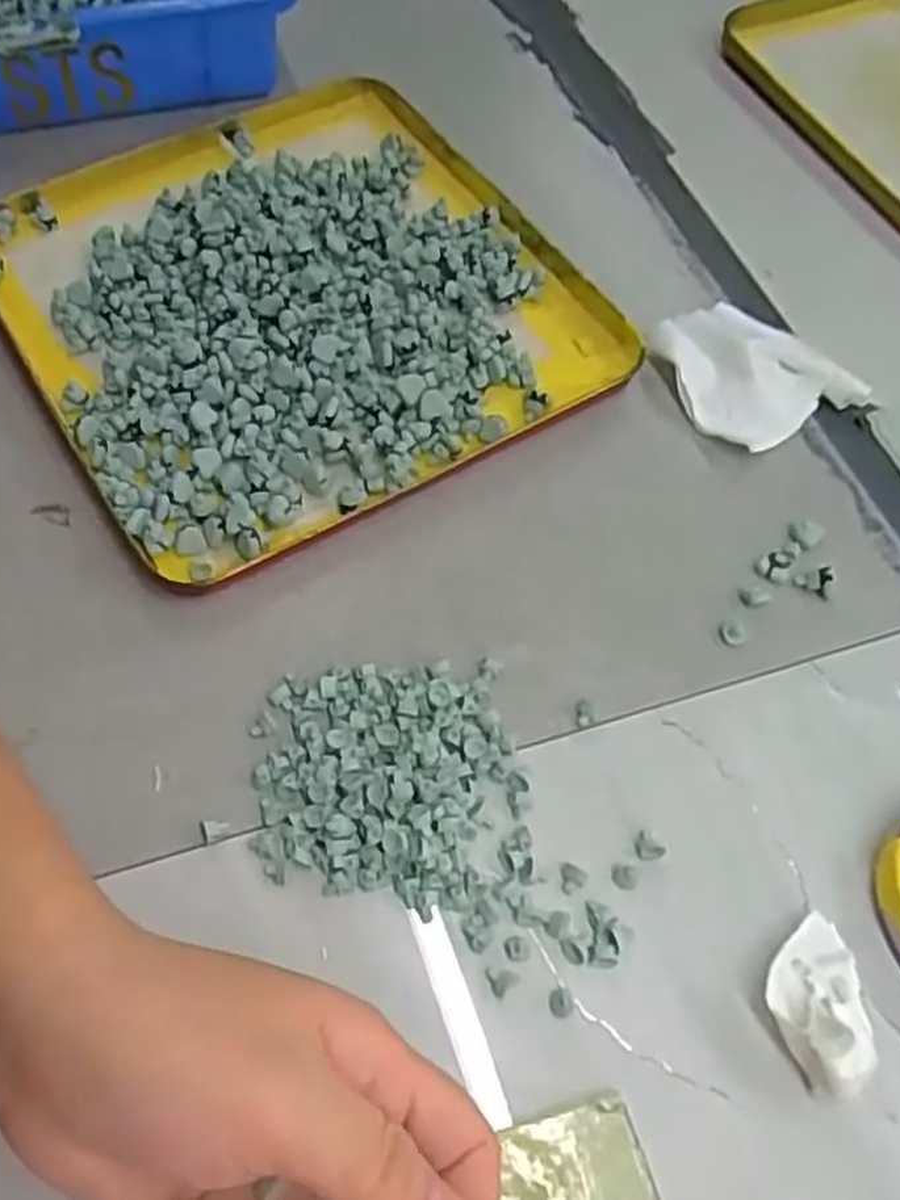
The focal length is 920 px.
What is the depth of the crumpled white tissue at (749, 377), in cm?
40.6
